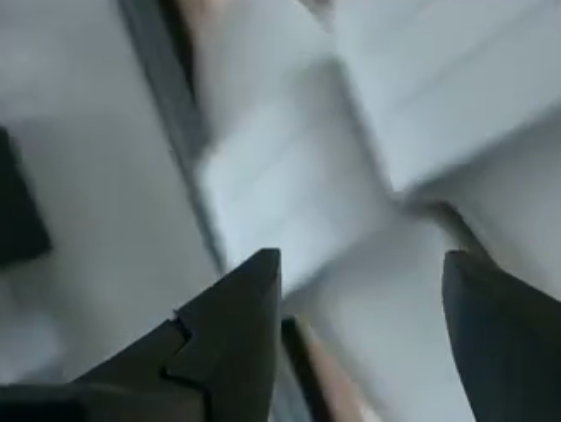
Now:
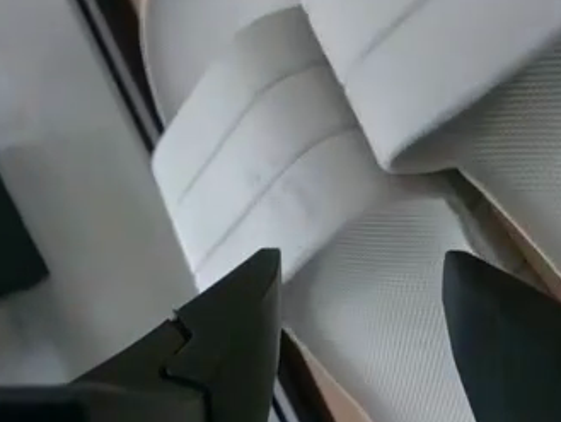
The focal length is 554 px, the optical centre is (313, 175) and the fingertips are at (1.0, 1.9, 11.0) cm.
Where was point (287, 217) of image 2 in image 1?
[314, 228]
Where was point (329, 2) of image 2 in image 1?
[370, 63]
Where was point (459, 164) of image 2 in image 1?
[452, 200]
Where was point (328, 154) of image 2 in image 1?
[350, 183]
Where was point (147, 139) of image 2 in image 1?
[170, 134]
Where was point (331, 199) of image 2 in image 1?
[350, 217]
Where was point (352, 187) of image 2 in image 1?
[367, 210]
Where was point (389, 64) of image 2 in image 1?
[411, 114]
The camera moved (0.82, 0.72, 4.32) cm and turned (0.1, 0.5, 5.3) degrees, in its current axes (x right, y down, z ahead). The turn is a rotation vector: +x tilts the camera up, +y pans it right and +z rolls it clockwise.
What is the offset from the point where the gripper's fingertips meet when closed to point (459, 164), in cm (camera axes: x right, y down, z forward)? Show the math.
Match in image 1: (452, 200)
Lens distortion: small
Without the rotation = (452, 200) rotated by (-0.1, -0.5, -5.3) degrees = (449, 188)
Disparity in y = 188 - 164 = 24 px
Pixels from centre = 188 - 175 = 13 px
Depth = (focal length * move down - pixels from centre * move ahead) / disparity = (554 * 0.72 - 13 * 4.32) / 24 = (398.88 - 56.16) / 24 = 342.72 / 24 = 14.3 cm
Right of the camera = (x - centre x) * depth / focal length = (459 - 313) * 14.3 / 554 = 3.8 cm
Down from the camera = (y - centre y) * depth / focal length = (164 - 175) * 14.3 / 554 = -0.3 cm
Offset = (right, down, depth) - fingertips = (3.8, -0.3, 14.3) - (1.0, 1.9, 11.0) = (2.8, -2.2, 3.3) cm
Between the fingers? no
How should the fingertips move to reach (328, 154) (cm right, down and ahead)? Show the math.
Match in image 1: (350, 183)
Lens distortion: small
Without the rotation = (350, 183) rotated by (-0.1, -0.5, -5.3) degrees = (346, 181)
Disparity in y = 181 - 154 = 27 px
Pixels from centre = 181 - 175 = 6 px
Depth = (focal length * move down - pixels from centre * move ahead) / disparity = (554 * 0.72 - 6 * 4.32) / 27 = (398.88 - 25.92) / 27 = 372.96 / 27 = 13.8 cm
Right of the camera = (x - centre x) * depth / focal length = (328 - 313) * 13.8 / 554 = 0.4 cm
Down from the camera = (y - centre y) * depth / focal length = (154 - 175) * 13.8 / 554 = -0.5 cm
Offset = (right, down, depth) - fingertips = (0.4, -0.5, 13.8) - (1.0, 1.9, 11.0) = (-0.6, -2.4, 2.8) cm
Between the fingers? no
